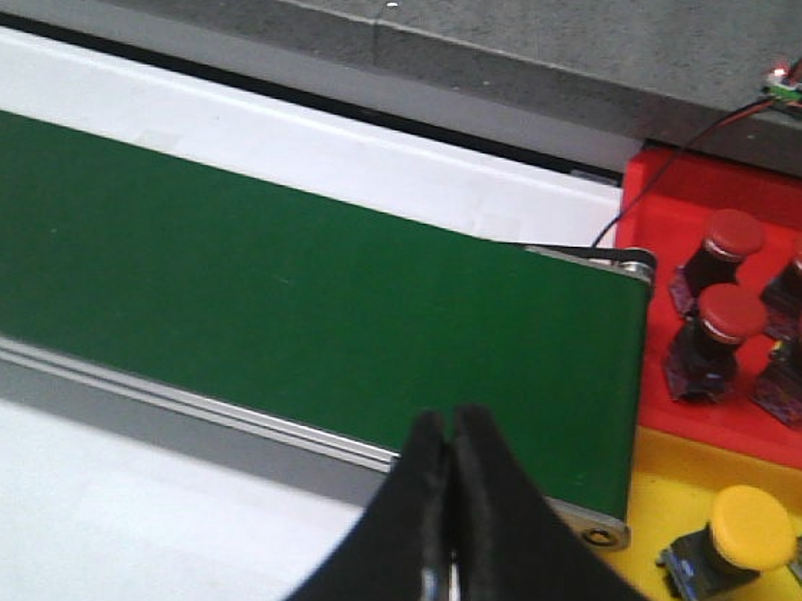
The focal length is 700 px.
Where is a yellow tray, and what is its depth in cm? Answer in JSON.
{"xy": [680, 474], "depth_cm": 40.5}
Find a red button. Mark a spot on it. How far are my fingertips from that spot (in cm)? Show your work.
Where the fingertips would meet: at (462, 465), depth: about 11.7 cm
Red button: at (733, 316), depth: about 39.2 cm
Forward = object depth - fingertip depth = 39.2 - 11.7 = 27.5 cm
Right of the fingertips: about 15.7 cm
Down from the fingertips: about -0.7 cm
Total distance = sqrt(forward^2 + right^2 + down^2) = sqrt(27.5^2 + 15.7^2 + (-0.7)^2) = 31.7 cm
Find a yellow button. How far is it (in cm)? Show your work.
Location: (753, 535)
Edge pixels: (713, 537), (789, 518)
Span in the image = sqrt((789 - 713)^2 + (537 - 518)^2) = 78 px
Physical span: about 3.7 cm
Distance from the camera = focal length * physical span / span in the image = 700 * 3.7 / 78 = 33.2 cm
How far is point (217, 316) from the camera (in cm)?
37.0
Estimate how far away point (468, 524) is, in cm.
8.4
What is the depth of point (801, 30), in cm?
58.2
